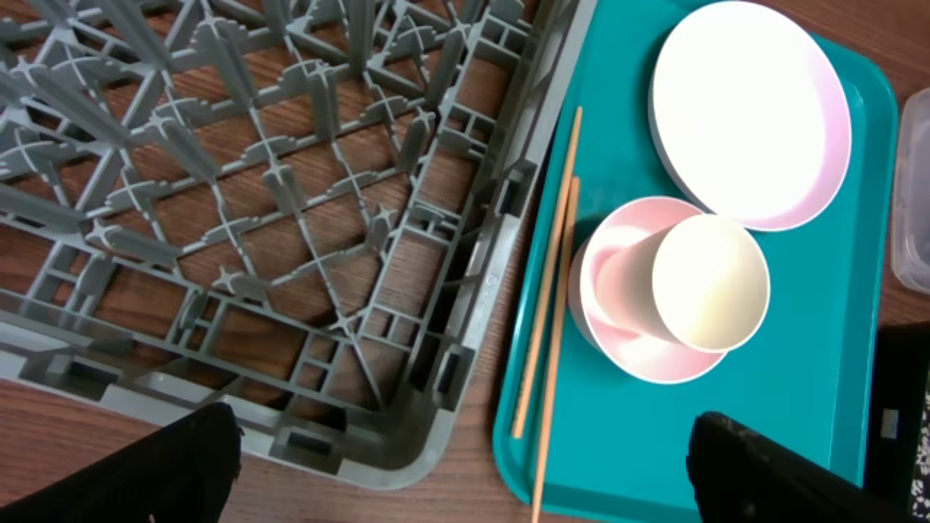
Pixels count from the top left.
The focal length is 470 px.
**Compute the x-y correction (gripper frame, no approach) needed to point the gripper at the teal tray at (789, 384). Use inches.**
It's 10.1 inches to the right and 7.0 inches down.

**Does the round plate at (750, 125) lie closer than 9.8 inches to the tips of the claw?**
No

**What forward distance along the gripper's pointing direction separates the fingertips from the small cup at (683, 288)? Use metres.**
The small cup at (683, 288) is 0.157 metres ahead.

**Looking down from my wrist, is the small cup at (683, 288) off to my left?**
No

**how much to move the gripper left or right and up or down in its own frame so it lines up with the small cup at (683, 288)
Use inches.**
The alignment correction needed for the small cup at (683, 288) in the gripper's frame is 4.8 inches to the right and 2.2 inches down.

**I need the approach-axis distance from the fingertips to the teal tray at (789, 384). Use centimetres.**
Around 22.2 centimetres to go.

